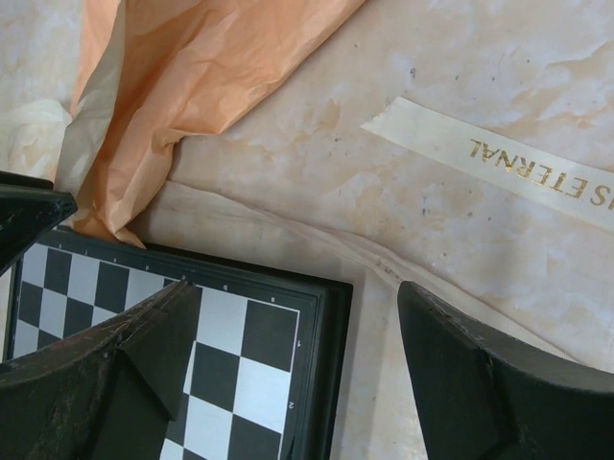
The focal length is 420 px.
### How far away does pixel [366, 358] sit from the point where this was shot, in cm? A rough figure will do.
25 cm

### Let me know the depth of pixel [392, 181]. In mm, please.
248 mm

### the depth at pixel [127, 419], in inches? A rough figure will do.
4 in

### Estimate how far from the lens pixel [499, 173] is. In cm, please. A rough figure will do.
22 cm

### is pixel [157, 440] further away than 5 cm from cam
yes

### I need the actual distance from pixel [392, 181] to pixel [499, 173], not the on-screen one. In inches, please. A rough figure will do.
2 in

